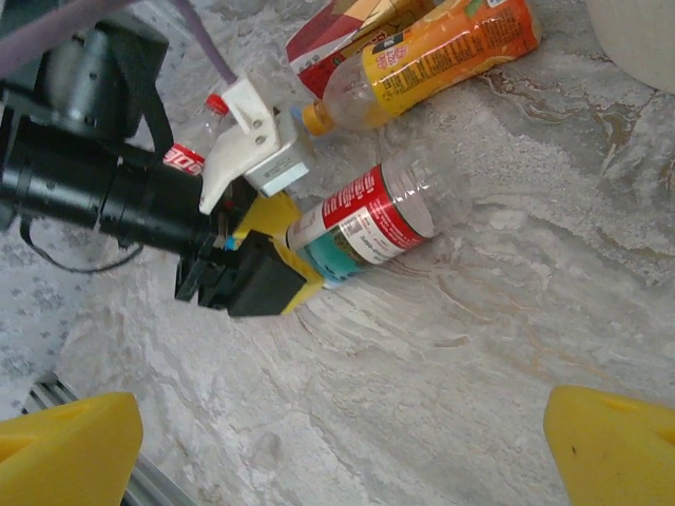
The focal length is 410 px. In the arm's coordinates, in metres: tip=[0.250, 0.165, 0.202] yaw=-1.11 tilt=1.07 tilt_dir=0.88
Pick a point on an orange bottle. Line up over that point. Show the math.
Orange bottle: at (443, 47)
Where the gripper would land: (545, 441)
Gap right in the image: about 0.005 m, after correcting for the viewing angle (in raw pixels, the point is left of the landing spot)
Gap up in the image: about 0.262 m
Image right, in the arm's axes = (cos(yaw), sin(yaw)) = (cos(-1.11), sin(-1.11)) = (0.445, -0.896)
Image up, in the arm's axes = (-sin(yaw), cos(yaw)) = (0.896, 0.445)
Move = gap right * image right + gap up * image up = 0.005 * (0.445, -0.896) + 0.262 * (0.896, 0.445) = (0.237, 0.112) m
Goal = tip + move = (0.250, 0.165) + (0.237, 0.112) = (0.487, 0.277) m
Distance to move = sqrt(0.237^2 + 0.112^2) = 0.262 m
Lined up before moving (within 0.02 m)? 0.262 >= 0.02, so no
